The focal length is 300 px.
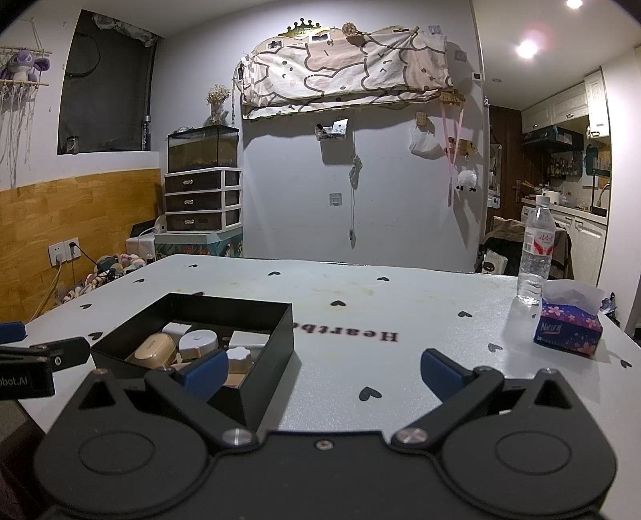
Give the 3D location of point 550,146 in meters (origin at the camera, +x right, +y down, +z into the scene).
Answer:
(2.351, -1.383, 2.252)

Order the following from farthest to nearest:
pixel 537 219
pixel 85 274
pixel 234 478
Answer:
pixel 85 274, pixel 537 219, pixel 234 478

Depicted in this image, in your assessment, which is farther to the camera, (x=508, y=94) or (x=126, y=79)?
(x=508, y=94)

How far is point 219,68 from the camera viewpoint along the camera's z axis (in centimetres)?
121.5

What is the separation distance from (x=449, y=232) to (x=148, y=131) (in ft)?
5.693

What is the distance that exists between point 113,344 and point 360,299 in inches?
17.10

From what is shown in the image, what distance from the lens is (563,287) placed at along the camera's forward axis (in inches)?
14.80

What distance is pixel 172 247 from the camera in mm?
1237

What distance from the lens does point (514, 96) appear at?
2.186 meters

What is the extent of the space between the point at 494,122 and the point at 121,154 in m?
3.498

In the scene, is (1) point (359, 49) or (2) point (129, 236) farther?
(2) point (129, 236)

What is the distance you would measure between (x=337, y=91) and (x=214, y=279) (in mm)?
981

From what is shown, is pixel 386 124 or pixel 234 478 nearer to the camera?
pixel 234 478

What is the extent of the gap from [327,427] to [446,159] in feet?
3.977

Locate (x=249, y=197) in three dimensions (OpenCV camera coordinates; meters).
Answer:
(-0.385, -0.398, 1.418)

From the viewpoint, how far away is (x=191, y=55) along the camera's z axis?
1.220 m

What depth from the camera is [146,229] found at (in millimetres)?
1383

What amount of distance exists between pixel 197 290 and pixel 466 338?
54.3 cm

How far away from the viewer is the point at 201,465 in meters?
0.044

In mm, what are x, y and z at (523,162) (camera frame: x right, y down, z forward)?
(2249, -1326, 2699)

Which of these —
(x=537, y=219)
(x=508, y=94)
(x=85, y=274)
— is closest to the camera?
(x=537, y=219)

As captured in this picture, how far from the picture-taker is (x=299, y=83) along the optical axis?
3.760ft

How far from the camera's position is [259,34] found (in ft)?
3.684
